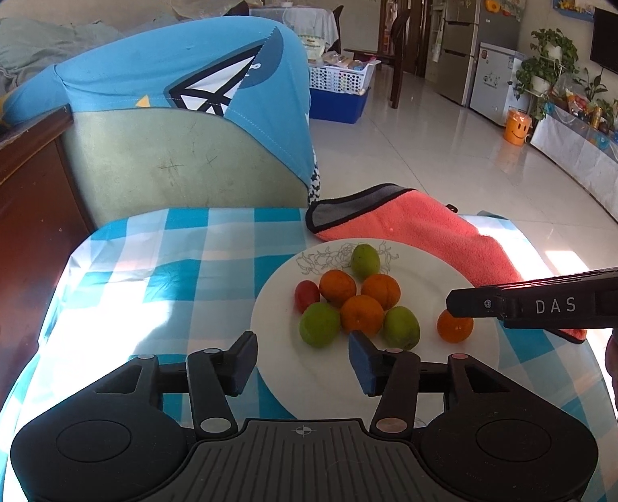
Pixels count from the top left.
Input: Tell me the distance from the viewpoint to the separate orange at (455, 326). A rough figure will do.
Output: Maybe 21 centimeters.
Input: Tell me which of the small red fruit at (306, 295) and the white plate at (436, 268) sits nearer to the lens.
Output: The small red fruit, I think.
Input: Guess how far the coral towel at (416, 237) is from the lens. A rough figure will do.
Output: Estimated at 31 centimeters.
Input: Which one is more in the foreground, the blue cover at (158, 64) or the spot at (257, 182)?
Output: Closer: the blue cover at (158, 64)
Input: Range to the spot at (525, 241)? A rough figure will do.
Output: Its depth is about 35 centimeters.
Input: Guess how far the spot at (466, 111) is from the lens. A rough figure will do.
Output: Roughly 238 centimeters from the viewpoint.
